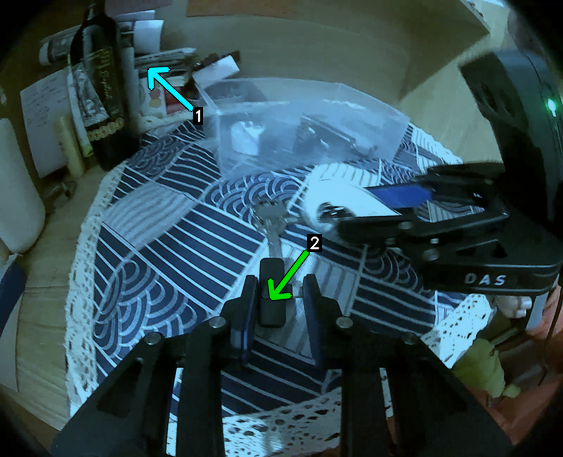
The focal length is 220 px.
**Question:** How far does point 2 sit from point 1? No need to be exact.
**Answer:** Approximately 32 cm

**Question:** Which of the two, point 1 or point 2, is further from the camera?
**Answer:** Point 1

